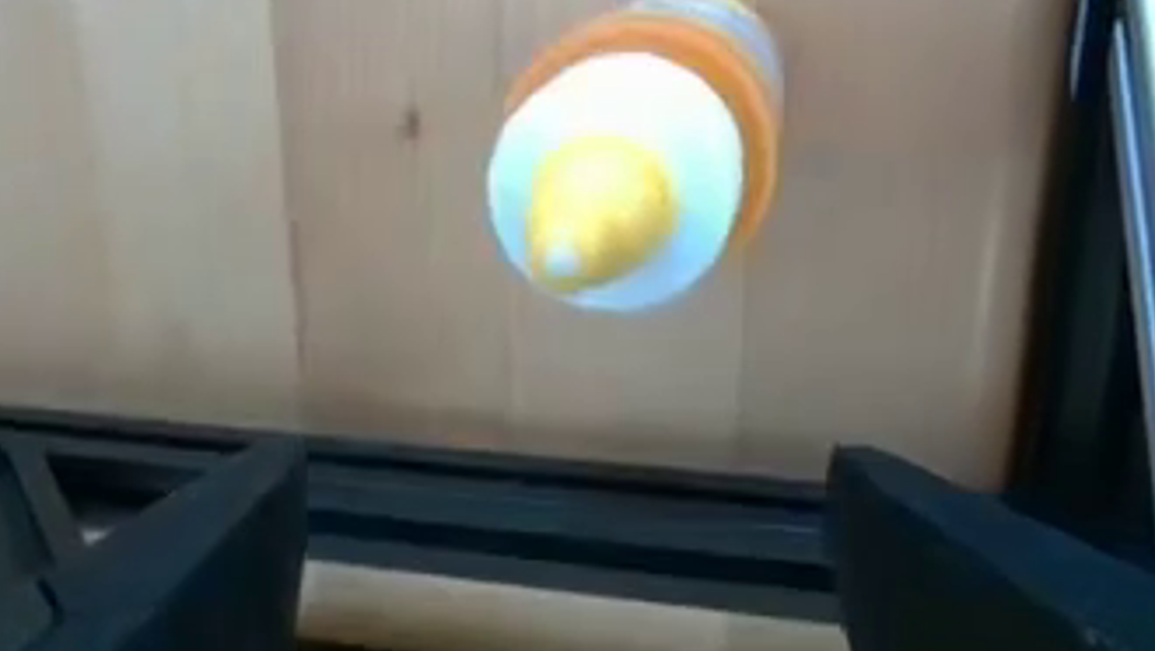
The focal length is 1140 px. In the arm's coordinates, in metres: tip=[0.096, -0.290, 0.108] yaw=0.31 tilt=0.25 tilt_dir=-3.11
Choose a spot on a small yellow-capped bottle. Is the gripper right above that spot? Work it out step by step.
Small yellow-capped bottle: pixel (621, 197)
Spot straight below the gripper: (656, 226)
Offset right in the image ≈ 0.003 m
Offset up in the image ≈ 0.026 m
Image right, in the arm's axes = (cos(yaw), sin(yaw)) = (cos(0.31), sin(0.31)) = (0.952, 0.305)
Image up, in the arm's axes = (-sin(yaw), cos(yaw)) = (-0.305, 0.952)
Move = offset right × image right + offset up × image up = 0.003 × (0.952, 0.305) + 0.026 × (-0.305, 0.952) = (-0.005, 0.026) m
New position = tip + move = (0.096, -0.290) + (-0.005, 0.026) = (0.091, -0.264) m
Length of the move = √((-0.005)² + 0.026²) = 0.026 m
Lined up (within 0.02 m)? 0.026 ≥ 0.02, so no
